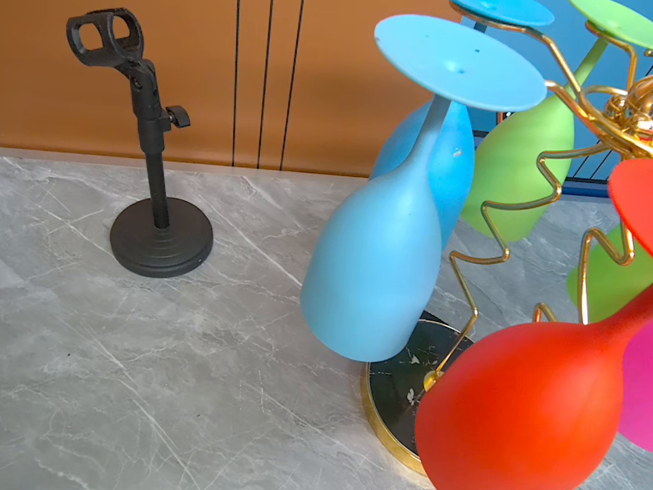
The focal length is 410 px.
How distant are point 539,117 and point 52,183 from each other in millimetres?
533

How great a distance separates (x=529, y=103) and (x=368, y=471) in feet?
1.02

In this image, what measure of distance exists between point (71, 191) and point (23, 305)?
16.2 centimetres

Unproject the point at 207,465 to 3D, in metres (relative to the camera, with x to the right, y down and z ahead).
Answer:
(-0.100, 0.174, 0.334)

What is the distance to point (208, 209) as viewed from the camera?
53.6cm

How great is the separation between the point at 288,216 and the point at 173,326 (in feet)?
0.69

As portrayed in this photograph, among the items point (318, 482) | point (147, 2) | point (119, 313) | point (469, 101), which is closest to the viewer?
point (469, 101)

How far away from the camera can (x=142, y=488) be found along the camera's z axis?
1.028ft

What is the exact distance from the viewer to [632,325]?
154 millimetres

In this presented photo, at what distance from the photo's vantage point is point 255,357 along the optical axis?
0.41 metres

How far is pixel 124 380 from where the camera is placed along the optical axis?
1.210ft

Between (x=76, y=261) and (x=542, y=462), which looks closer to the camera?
(x=542, y=462)

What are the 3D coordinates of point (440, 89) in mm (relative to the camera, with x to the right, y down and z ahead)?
(43, -54, 160)

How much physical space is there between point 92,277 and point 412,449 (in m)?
0.36

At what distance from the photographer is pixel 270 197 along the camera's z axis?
577mm

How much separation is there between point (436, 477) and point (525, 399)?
0.07 metres

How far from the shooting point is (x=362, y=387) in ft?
1.33

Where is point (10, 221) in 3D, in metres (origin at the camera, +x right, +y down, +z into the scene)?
(-0.351, -0.022, 0.462)

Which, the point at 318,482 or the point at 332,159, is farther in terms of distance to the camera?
the point at 332,159

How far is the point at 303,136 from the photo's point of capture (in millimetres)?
626

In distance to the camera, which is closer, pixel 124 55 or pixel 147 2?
pixel 124 55

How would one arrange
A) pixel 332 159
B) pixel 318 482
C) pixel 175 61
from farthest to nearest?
pixel 332 159 > pixel 175 61 > pixel 318 482

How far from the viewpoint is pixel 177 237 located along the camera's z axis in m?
0.47
